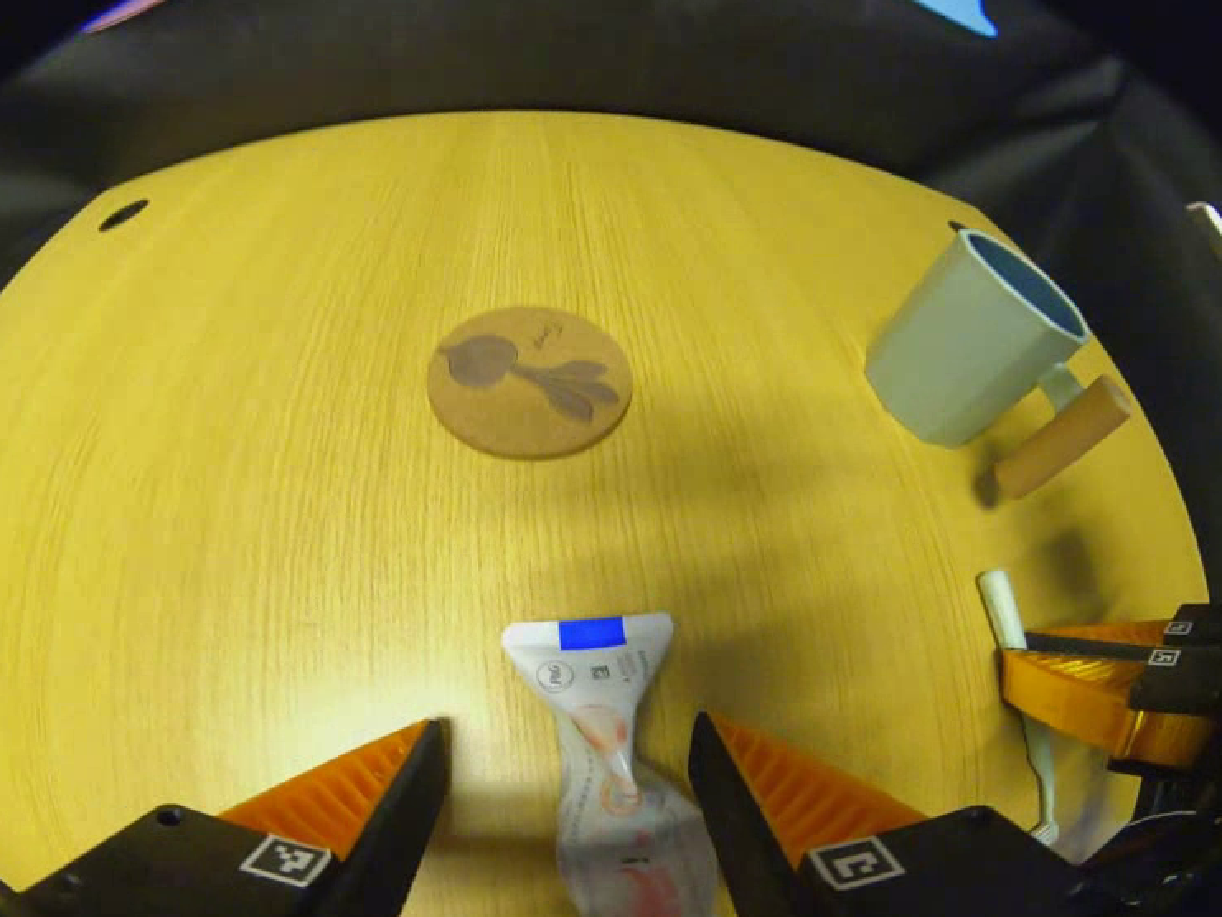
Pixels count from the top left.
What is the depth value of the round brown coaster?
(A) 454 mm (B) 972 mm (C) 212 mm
C
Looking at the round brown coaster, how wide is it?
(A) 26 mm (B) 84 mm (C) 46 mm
B
